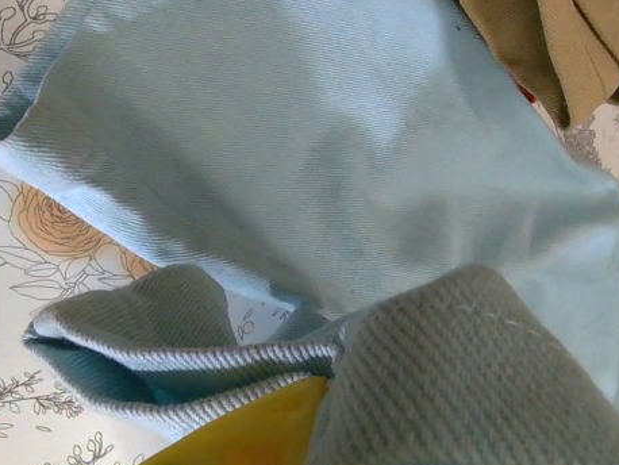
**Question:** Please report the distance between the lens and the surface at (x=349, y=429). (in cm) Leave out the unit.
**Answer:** 6.7

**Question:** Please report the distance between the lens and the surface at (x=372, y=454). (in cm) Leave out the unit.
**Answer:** 6.5

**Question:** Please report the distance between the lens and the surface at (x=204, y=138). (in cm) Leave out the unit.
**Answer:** 23.1

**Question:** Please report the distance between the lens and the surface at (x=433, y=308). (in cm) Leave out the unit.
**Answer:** 8.1

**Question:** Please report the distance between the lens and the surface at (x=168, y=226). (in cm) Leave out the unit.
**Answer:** 21.2

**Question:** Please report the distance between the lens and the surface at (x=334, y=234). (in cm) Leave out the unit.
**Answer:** 27.6

